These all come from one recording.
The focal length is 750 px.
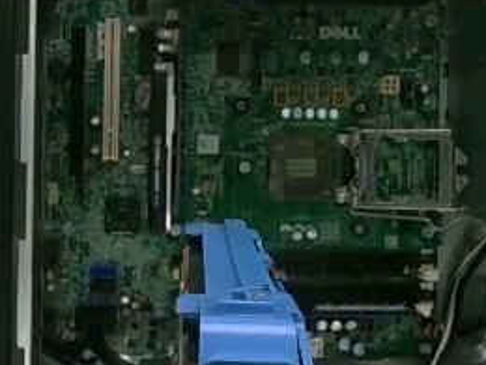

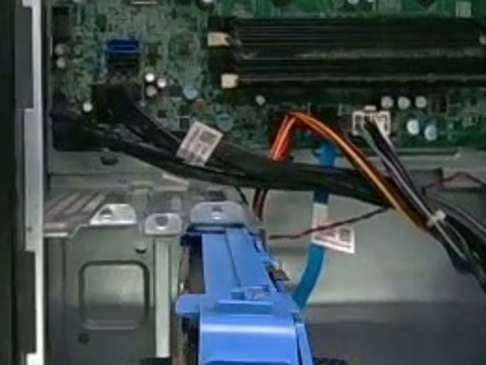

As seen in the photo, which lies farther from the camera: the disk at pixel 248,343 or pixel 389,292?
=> Pixel 389,292.
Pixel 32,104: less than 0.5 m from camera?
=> Yes.
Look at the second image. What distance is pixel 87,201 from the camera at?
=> ~0.33 m.
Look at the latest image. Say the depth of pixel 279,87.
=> ~0.38 m.
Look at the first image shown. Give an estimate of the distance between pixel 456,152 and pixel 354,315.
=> ~0.12 m.
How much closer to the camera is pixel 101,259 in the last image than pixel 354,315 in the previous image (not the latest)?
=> 0.07 m.
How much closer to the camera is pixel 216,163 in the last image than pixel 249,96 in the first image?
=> 0.14 m.
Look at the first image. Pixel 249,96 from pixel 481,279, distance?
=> ~0.19 m.
